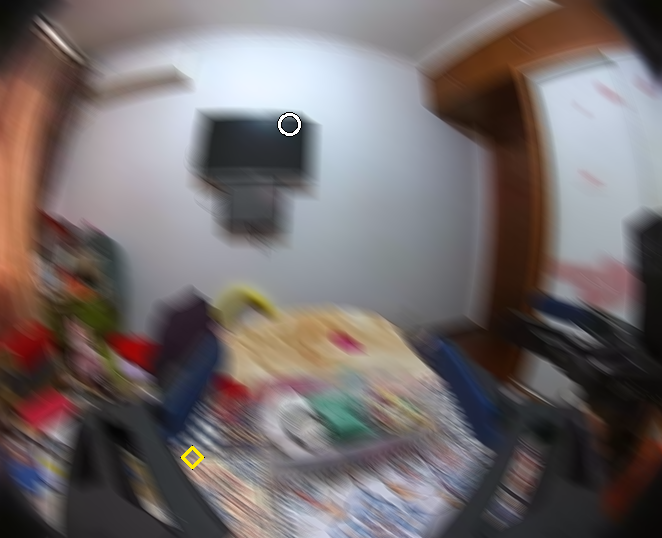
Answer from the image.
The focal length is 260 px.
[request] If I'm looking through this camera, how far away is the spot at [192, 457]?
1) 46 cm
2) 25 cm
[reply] 2)
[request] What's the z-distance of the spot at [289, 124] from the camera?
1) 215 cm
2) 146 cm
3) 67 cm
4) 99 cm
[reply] 2)
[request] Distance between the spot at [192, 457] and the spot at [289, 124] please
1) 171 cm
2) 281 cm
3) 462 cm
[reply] 1)
